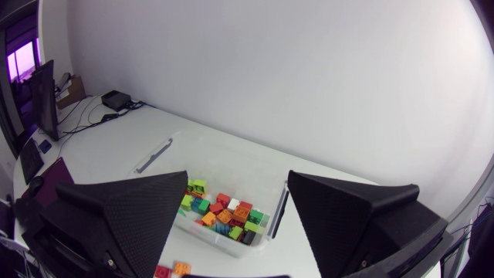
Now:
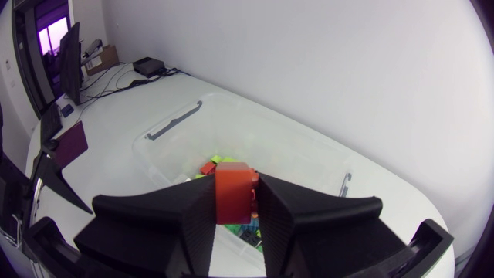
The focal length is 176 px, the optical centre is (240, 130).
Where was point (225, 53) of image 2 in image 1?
[185, 87]
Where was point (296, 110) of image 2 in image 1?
[251, 132]
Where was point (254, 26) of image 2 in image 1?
[209, 63]
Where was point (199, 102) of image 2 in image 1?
[170, 139]
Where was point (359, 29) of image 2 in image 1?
[298, 59]
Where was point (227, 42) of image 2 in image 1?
[186, 78]
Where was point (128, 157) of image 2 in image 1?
hidden
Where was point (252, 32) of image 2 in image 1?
[208, 68]
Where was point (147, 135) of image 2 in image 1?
[136, 170]
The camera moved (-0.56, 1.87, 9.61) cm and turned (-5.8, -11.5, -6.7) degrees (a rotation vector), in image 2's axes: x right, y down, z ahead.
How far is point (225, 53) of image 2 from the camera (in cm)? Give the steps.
In image 1: (185, 87)
Lens distortion: too large to triangulate
Depth by eye ≈ 62.0 cm
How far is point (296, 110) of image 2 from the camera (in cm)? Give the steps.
In image 1: (251, 132)
Lens distortion: small
Corrected for the turn = (251, 132) rotated by (5.8, 11.5, 6.7) degrees = (288, 117)
Shift in x = 288 - 296 = -8 px, too small to triangulate
Depth by eye ≈ 55.5 cm
